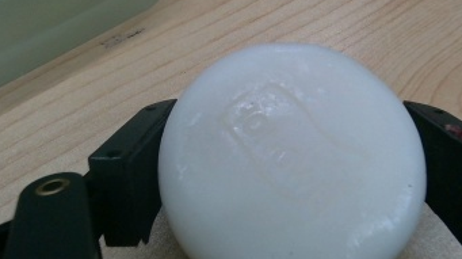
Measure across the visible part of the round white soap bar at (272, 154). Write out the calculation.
True size ~ 6.1 cm
Opposite edges: (160, 154), (422, 154)
Apparent size = 422 - 160 = 262 px
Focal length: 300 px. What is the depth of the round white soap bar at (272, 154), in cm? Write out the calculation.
Depth = focal length * true size / apparent size = 300 * 6.1 / 262 = 7.0 cm
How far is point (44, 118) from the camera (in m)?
0.109
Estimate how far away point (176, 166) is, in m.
0.066
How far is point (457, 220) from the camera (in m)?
0.070
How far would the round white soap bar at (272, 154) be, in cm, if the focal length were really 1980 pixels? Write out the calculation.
Depth = focal length * true size / apparent size = 1980 * 6.1 / 262 = 46.1 cm
